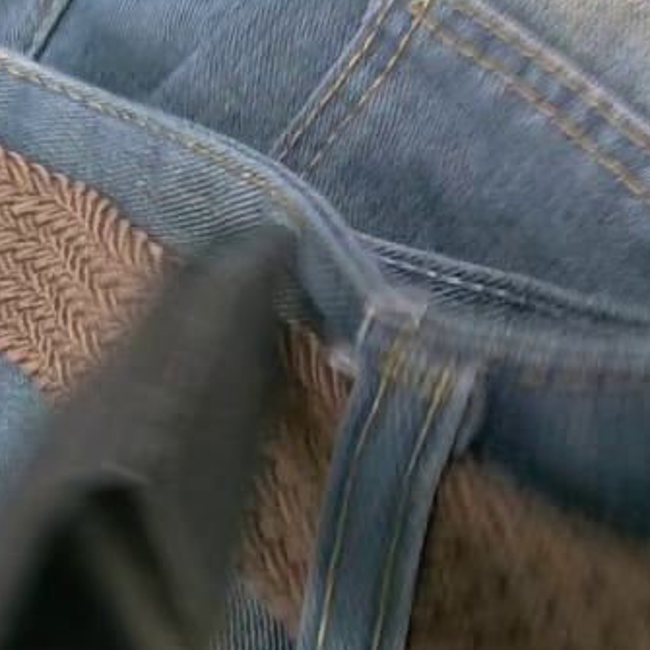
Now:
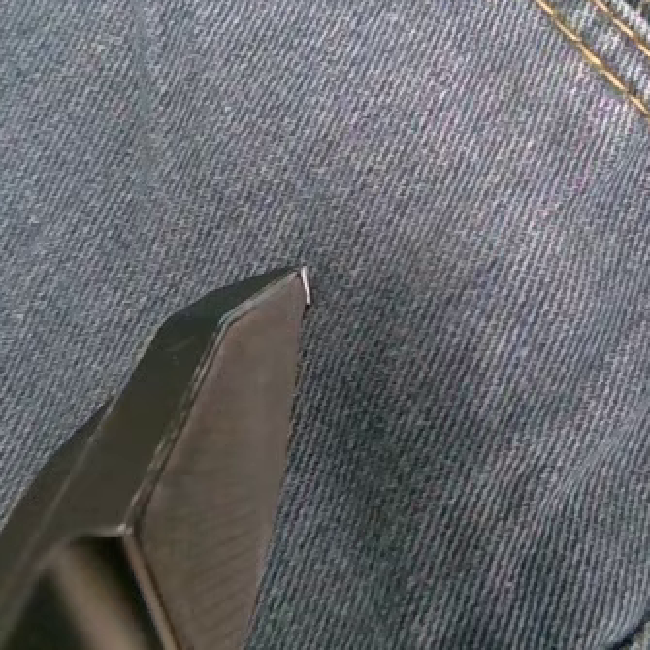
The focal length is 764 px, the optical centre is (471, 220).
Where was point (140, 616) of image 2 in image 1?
on the gripper
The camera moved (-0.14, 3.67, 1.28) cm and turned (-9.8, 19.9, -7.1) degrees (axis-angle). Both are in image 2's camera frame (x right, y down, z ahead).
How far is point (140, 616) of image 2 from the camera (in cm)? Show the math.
In image 1: it moves with the camera, so can't triangulate
Estimated depth ≈ 6.0 cm
